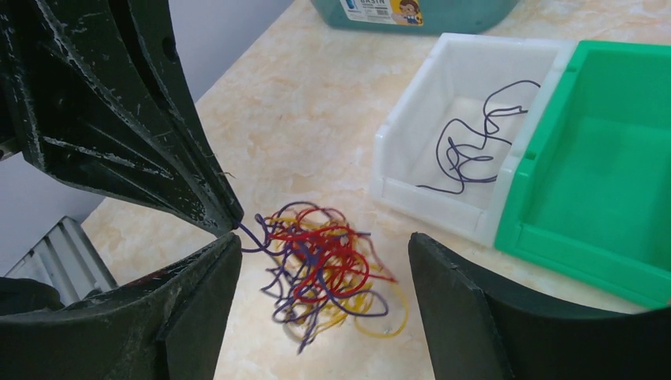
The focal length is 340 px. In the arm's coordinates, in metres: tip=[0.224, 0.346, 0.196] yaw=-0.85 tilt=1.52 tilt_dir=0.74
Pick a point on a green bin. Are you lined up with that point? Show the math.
Green bin: at (602, 199)
Spot straight below the gripper: (408, 338)
Gap right in the image ≈ 0.177 m
Gap up in the image ≈ 0.091 m
Image right, in the arm's axes = (cos(yaw), sin(yaw)) = (cos(-0.85), sin(-0.85)) = (0.660, -0.751)
Image up, in the arm's axes = (-sin(yaw), cos(yaw)) = (0.751, 0.660)
Move = gap right × image right + gap up × image up = 0.177 × (0.660, -0.751) + 0.091 × (0.751, 0.660) = (0.185, -0.073) m
Target = tip + move = (0.224, 0.346) + (0.185, -0.073) = (0.409, 0.273) m
Length of the move = √(0.185² + (-0.073)²) = 0.199 m
Lined up (within 0.02 m)? 0.199 ≥ 0.02, so no
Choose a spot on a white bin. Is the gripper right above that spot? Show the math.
White bin: at (407, 95)
Spot straight below the gripper: (408, 338)
Gap right in the image ≈ 0.042 m
Gap up in the image ≈ 0.193 m
Image right, in the arm's axes = (cos(yaw), sin(yaw)) = (cos(-0.85), sin(-0.85)) = (0.660, -0.751)
Image up, in the arm's axes = (-sin(yaw), cos(yaw)) = (0.751, 0.660)
Move = gap right × image right + gap up × image up = 0.042 × (0.660, -0.751) + 0.193 × (0.751, 0.660) = (0.173, 0.096) m
Target = tip + move = (0.224, 0.346) + (0.173, 0.096) = (0.397, 0.442) m
Length of the move = √(0.173² + 0.096²) = 0.198 m
Lined up (within 0.02 m)? 0.198 ≥ 0.02, so no
